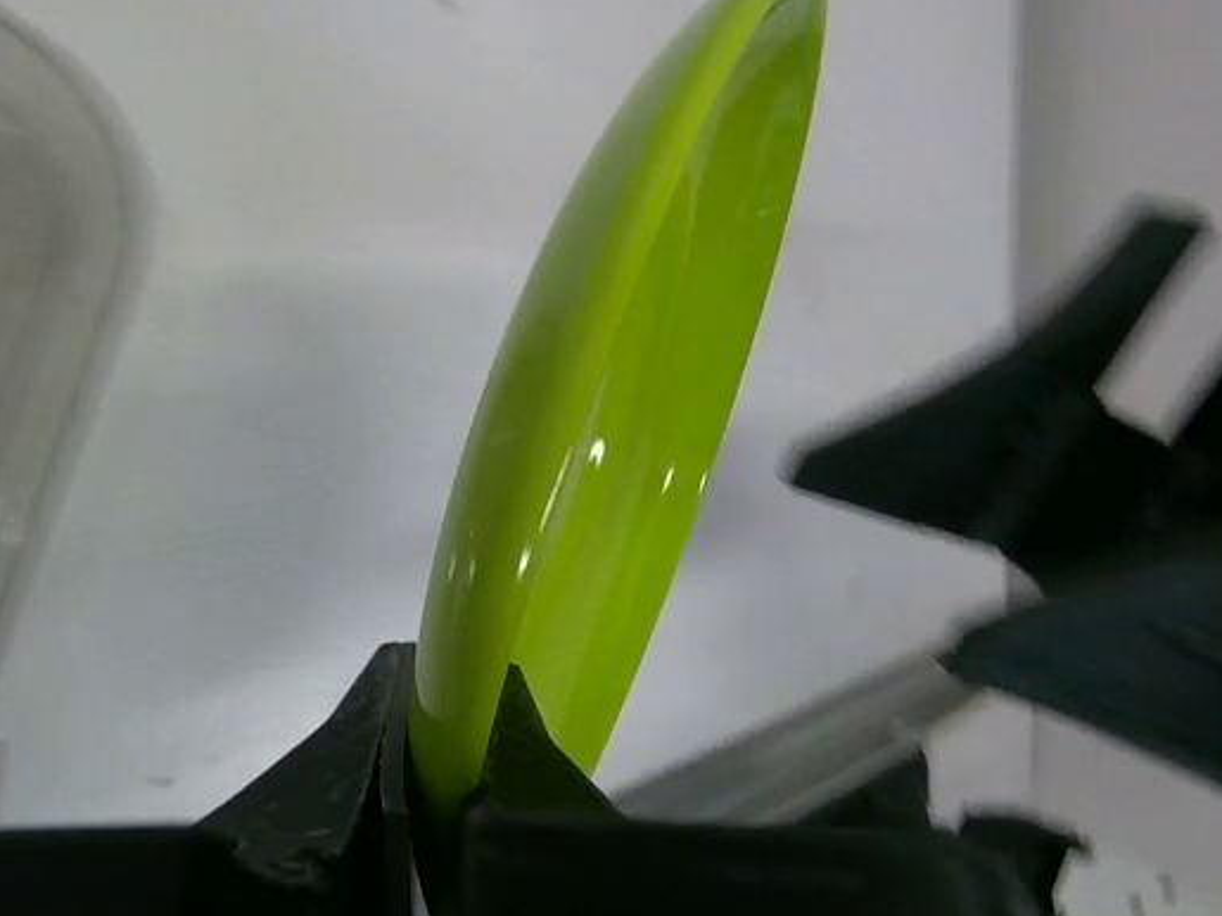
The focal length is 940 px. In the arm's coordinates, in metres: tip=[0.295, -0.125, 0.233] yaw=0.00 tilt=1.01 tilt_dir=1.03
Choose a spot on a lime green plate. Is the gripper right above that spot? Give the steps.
Lime green plate: at (660, 328)
Spot straight below the gripper: (66, 582)
Gap right in the image ≈ 0.065 m
Gap up in the image ≈ 0.065 m
Image right, in the arm's axes = (cos(yaw), sin(yaw)) = (cos(0.00), sin(0.00)) = (1.000, 0.000)
Image up, in the arm's axes = (-sin(yaw), cos(yaw)) = (0.000, 1.000)
Move = gap right × image right + gap up × image up = 0.065 × (1.000, 0.000) + 0.065 × (0.000, 1.000) = (0.065, 0.065) m
Goal = tip + move = (0.295, -0.125) + (0.065, 0.065) = (0.360, -0.060) m
Length of the move = √(0.065² + 0.065²) = 0.092 m
Lined up (within 0.02 m)? 0.092 ≥ 0.02, so no
